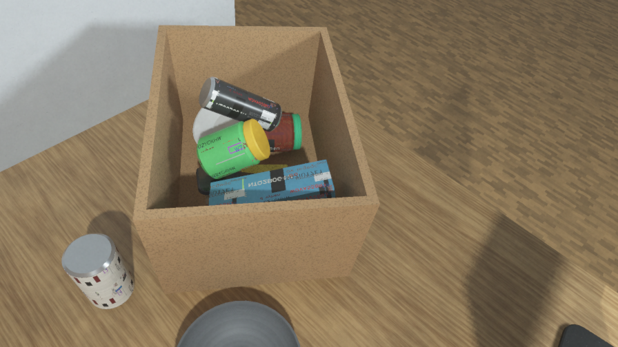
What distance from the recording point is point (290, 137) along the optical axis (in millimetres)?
796

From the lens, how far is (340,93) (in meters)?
0.650

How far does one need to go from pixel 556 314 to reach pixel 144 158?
70.2cm

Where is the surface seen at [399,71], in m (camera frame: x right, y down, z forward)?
(0.524, -0.592, 2.362)

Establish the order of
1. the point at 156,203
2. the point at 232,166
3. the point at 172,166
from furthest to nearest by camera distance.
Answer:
the point at 172,166 → the point at 232,166 → the point at 156,203

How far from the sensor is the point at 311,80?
2.763 feet

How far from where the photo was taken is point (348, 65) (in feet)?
7.701

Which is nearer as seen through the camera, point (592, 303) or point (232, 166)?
point (232, 166)

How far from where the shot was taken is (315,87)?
82.5cm

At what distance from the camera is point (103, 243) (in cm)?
55.5

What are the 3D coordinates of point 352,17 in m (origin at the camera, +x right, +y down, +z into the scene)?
(0.282, -1.021, 2.669)

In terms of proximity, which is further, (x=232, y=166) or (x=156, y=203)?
(x=232, y=166)

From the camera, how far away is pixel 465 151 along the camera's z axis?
201.1 centimetres

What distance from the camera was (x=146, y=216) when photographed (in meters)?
0.477

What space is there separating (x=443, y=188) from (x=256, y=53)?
460 mm

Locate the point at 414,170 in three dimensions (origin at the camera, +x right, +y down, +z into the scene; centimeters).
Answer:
(22.2, -0.7, 86.1)

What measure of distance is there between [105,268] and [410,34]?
8.155ft

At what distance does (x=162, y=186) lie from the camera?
594 mm

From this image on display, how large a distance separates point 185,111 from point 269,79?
191 mm

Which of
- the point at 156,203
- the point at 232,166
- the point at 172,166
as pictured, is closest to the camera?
the point at 156,203

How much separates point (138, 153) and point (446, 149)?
1.569 metres

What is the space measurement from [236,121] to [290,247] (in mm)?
310
